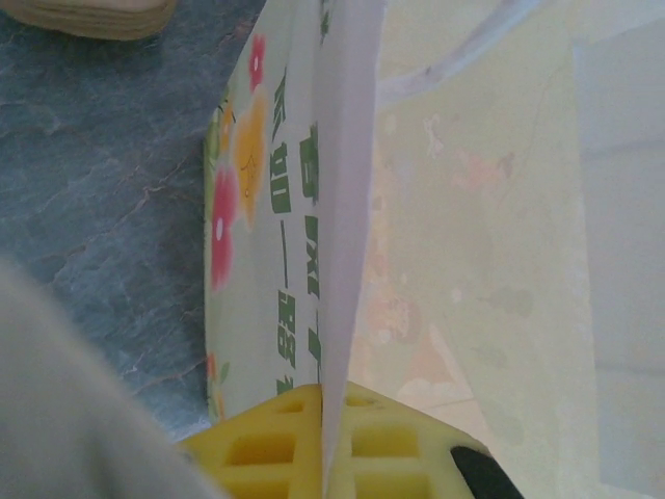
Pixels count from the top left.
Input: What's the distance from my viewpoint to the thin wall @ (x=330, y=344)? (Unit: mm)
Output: Depth: 73 millimetres.
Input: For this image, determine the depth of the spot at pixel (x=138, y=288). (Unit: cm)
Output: About 27.9 centimetres from the camera.
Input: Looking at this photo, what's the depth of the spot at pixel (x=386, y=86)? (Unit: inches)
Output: The depth is 13.0 inches.
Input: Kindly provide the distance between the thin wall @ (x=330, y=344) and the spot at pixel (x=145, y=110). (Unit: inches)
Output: They're about 10.8 inches apart.
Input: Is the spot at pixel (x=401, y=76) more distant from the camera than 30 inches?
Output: nope
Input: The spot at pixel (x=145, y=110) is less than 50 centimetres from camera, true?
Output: yep
